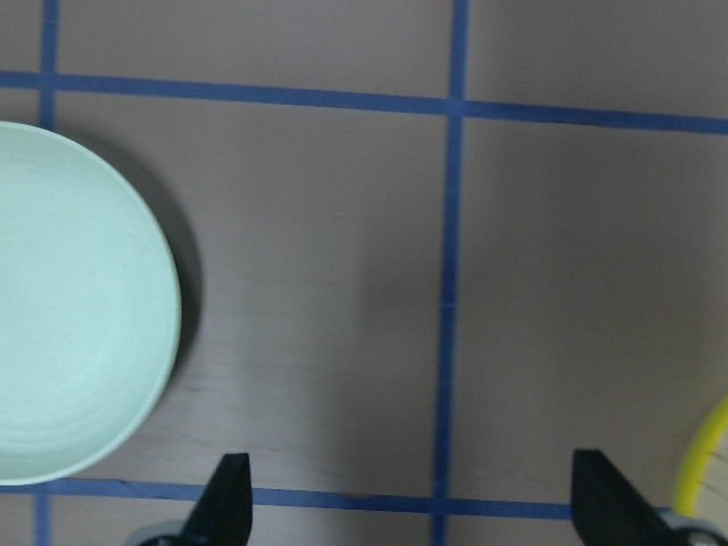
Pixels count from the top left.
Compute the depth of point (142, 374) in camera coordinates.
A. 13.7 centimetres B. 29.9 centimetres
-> B
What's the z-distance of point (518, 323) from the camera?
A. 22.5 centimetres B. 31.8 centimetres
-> B
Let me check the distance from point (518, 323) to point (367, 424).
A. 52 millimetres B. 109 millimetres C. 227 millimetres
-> B
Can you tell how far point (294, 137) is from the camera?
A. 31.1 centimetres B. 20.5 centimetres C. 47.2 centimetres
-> A
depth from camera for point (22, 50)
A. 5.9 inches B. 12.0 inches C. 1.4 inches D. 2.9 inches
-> B
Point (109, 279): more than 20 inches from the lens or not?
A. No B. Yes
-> A
